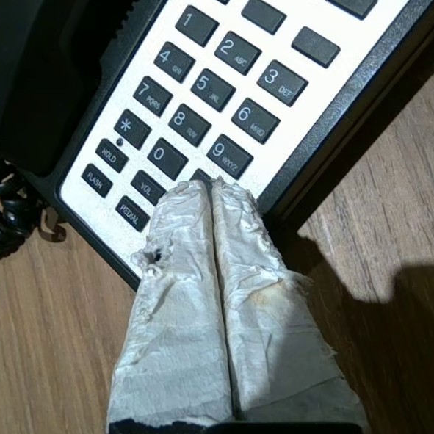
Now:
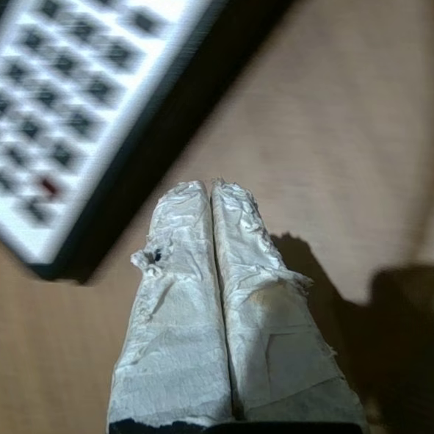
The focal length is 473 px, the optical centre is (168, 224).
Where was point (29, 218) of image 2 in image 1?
hidden
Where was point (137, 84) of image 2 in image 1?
[292, 115]
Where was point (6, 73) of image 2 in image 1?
[137, 95]
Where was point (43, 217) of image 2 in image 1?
hidden
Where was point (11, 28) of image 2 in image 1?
[143, 46]
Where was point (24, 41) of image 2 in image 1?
[159, 61]
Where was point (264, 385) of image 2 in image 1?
on the gripper
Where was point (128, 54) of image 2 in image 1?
[283, 82]
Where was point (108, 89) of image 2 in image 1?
[254, 120]
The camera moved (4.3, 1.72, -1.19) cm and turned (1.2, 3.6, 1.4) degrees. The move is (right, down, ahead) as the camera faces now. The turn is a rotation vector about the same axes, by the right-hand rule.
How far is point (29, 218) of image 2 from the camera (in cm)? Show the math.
Match in image 1: hidden, so can't triangulate
Depth by eye ≈ 19.6 cm
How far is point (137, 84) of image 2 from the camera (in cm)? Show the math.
Match in image 1: (292, 115)
Lens distortion: small
With the camera's turn undone = (292, 115) rotated by (-1.2, -3.6, -1.4) degrees = (258, 124)
Shift in x = 258 − 137 = 121 px
Pixels from centre = 258 − 168 = 90 px
Depth = (focal length × move right − pixels from centre × move ahead) / shift = (473 × 4.3 − 90 × (-1.19)) / 121 = (2033.9 − (-107.1)) / 121 = 2141 / 121 = 17.7 cm
